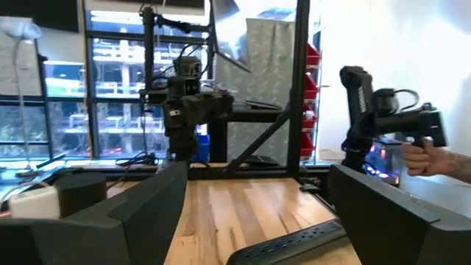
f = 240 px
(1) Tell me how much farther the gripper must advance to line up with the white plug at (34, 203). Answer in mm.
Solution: 160
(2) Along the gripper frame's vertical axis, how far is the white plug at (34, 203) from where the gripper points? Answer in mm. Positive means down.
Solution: 132
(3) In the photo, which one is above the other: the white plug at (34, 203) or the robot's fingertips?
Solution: the robot's fingertips
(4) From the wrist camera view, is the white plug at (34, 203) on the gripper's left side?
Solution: yes
